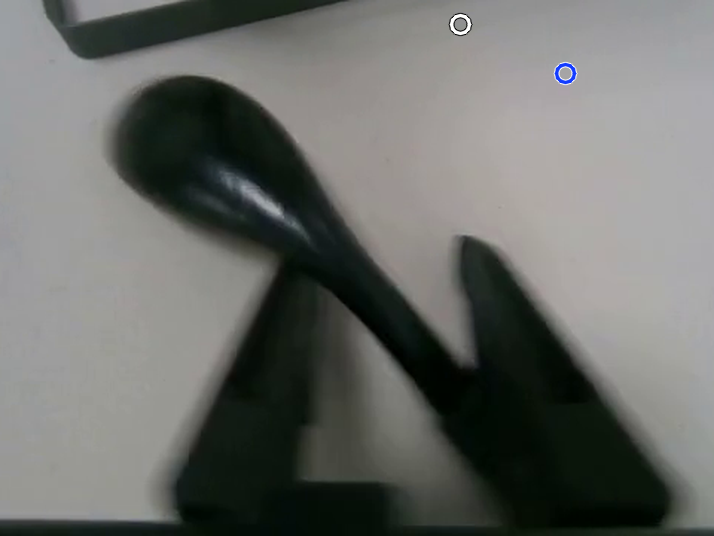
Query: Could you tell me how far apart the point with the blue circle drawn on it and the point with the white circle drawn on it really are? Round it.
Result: 0.03 m
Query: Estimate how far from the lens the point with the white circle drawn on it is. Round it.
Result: 0.13 m
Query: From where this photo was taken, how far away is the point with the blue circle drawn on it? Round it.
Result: 0.13 m
